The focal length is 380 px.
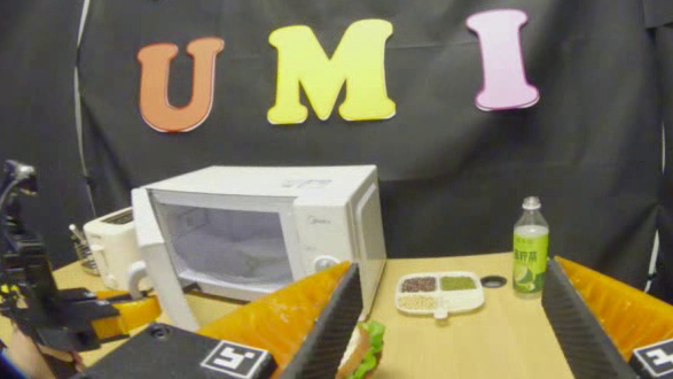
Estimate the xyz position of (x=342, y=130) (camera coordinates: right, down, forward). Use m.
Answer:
(0.014, -0.176, 0.973)

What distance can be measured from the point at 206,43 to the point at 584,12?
1.099 meters

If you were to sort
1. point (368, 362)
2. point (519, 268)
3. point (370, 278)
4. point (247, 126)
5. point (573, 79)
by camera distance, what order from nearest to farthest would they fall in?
point (368, 362)
point (519, 268)
point (370, 278)
point (573, 79)
point (247, 126)

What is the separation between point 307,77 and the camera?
97.3cm

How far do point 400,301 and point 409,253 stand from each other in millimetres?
343

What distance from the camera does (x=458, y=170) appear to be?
0.896 meters

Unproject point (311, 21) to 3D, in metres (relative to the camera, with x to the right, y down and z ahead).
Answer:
(-0.094, -0.523, 0.942)

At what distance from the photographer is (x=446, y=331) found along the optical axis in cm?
53.5

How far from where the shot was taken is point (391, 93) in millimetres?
918

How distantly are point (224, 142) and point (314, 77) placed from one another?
34.7 cm

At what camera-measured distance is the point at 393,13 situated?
0.880 meters

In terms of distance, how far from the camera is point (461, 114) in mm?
865

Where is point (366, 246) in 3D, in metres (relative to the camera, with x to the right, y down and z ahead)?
(0.048, 0.113, 0.642)

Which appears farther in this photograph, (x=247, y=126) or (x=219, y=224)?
(x=247, y=126)

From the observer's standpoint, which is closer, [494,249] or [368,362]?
[368,362]

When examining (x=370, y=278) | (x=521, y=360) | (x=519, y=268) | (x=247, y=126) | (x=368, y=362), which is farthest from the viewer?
(x=247, y=126)

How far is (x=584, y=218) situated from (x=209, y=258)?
3.068 ft

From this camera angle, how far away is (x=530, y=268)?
1.828ft

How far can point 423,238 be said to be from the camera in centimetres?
95.3

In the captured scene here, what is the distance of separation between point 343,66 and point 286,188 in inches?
19.32

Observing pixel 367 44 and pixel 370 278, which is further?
pixel 367 44

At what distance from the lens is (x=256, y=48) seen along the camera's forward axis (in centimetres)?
99.1

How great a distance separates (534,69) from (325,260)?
725 mm
